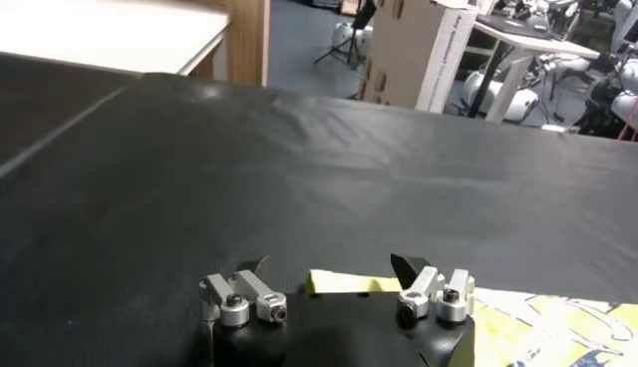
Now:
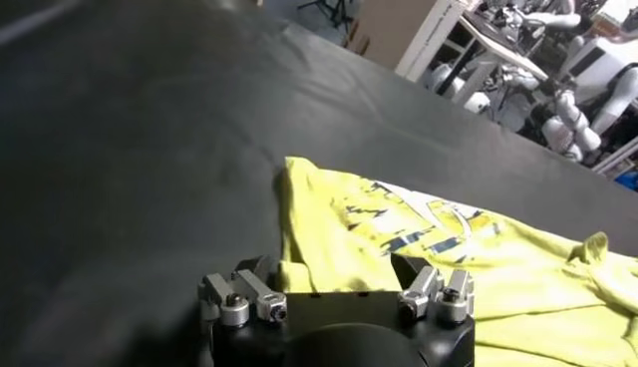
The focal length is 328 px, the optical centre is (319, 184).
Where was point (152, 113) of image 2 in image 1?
[109, 254]
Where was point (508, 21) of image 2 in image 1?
[532, 10]
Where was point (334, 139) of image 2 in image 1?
[343, 218]
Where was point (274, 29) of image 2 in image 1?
[264, 103]
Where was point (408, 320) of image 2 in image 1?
on the gripper
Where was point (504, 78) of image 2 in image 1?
[546, 67]
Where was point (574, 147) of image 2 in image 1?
out of view
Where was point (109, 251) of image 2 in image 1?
out of view
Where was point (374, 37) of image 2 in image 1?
[389, 71]
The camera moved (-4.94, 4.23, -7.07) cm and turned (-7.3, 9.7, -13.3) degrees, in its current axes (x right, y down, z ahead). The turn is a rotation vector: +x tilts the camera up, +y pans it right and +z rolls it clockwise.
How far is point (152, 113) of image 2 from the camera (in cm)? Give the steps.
In image 1: (109, 254)
Lens distortion: small
Corrected for the turn = (109, 254) rotated by (7.3, -9.7, 13.3) degrees = (16, 155)
Shift in x = 16 - 152 = -136 px
Pixels from centre = 16 - 319 = -303 px
Depth = (focal length * move right - pixels from centre * move ahead) / shift = (328 * (-4.94) - (-303) * (-7.07)) / (-136) = (-1620.32 - 2142.21) / (-136) = -3762.53 / (-136) = 27.7 cm
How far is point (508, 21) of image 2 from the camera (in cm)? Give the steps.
In image 1: (532, 10)
Lens distortion: small
Corrected for the turn = (532, 10) rotated by (7.3, -9.7, 13.3) degrees = (508, 21)
Shift in x = 508 - 508 = 0 px, too small to triangulate
Estimated depth ≈ 238.1 cm
